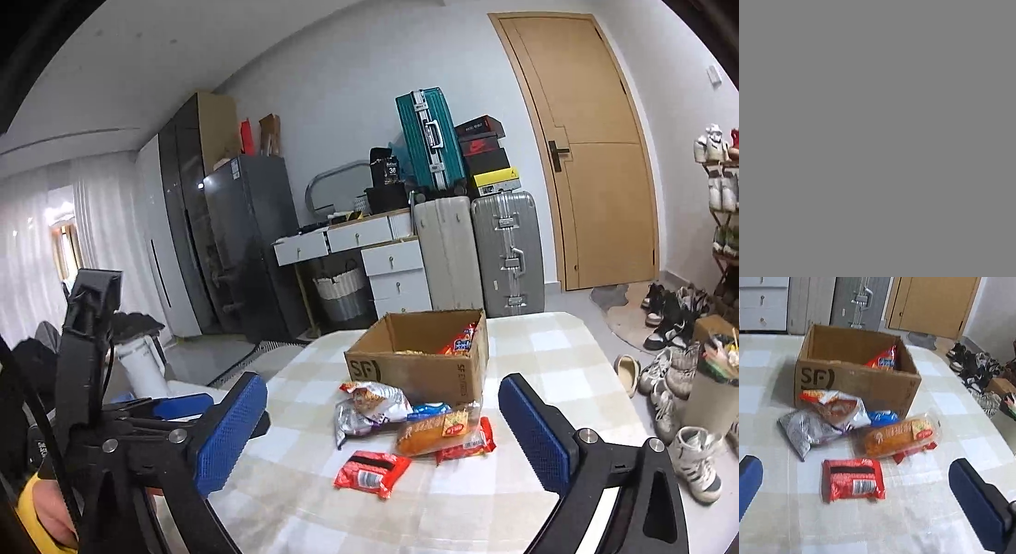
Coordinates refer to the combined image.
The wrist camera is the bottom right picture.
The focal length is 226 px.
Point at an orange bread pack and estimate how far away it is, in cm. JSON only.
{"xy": [898, 435], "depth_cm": 37.7}
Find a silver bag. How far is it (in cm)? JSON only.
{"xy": [807, 429], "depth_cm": 38.3}
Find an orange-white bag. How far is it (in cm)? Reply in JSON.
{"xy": [836, 405], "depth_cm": 38.8}
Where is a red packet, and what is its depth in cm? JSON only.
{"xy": [853, 480], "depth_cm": 33.2}
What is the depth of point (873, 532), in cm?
27.4
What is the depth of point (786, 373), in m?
0.55
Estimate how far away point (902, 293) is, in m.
2.45
